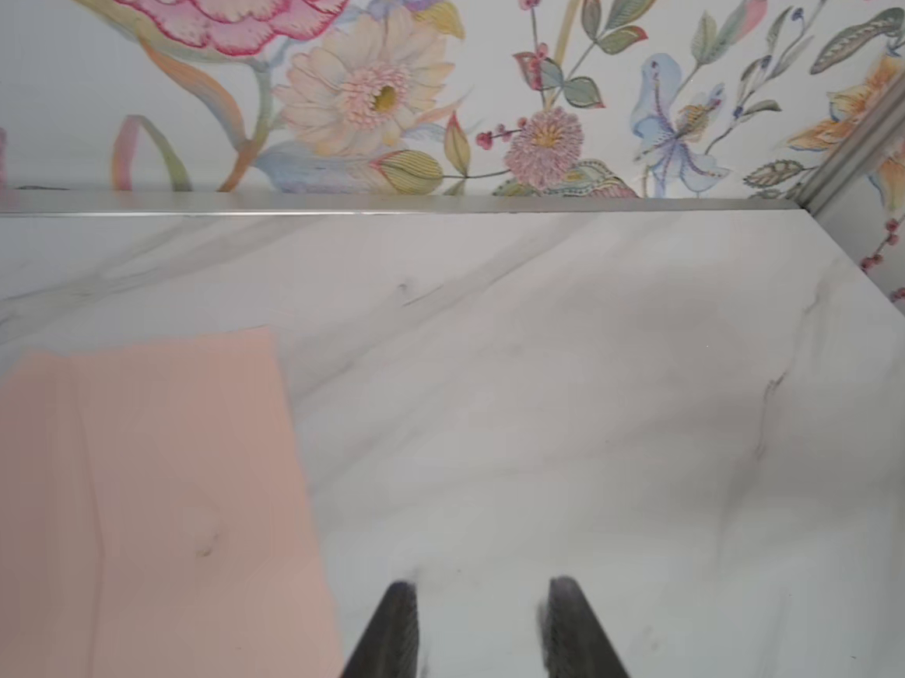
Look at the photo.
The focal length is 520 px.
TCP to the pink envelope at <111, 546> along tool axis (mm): 110
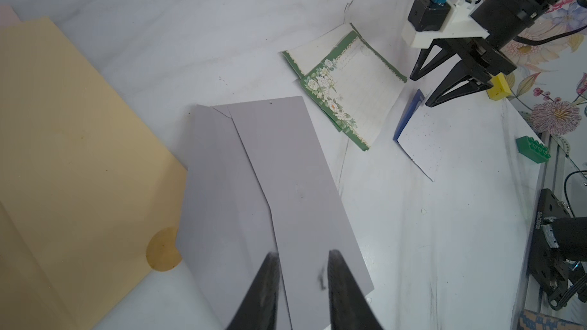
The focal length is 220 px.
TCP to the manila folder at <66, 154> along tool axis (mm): 81
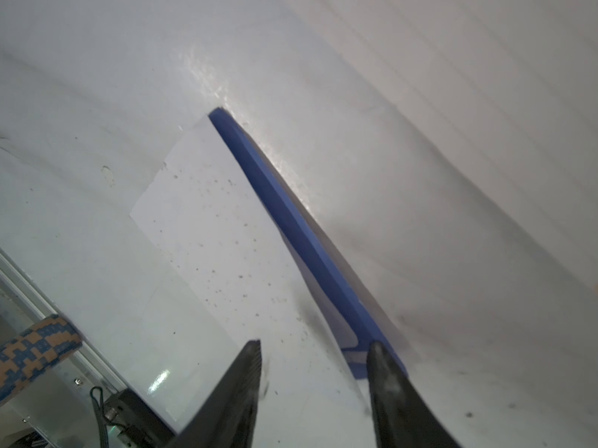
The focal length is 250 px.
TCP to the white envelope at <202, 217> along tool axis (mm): 42
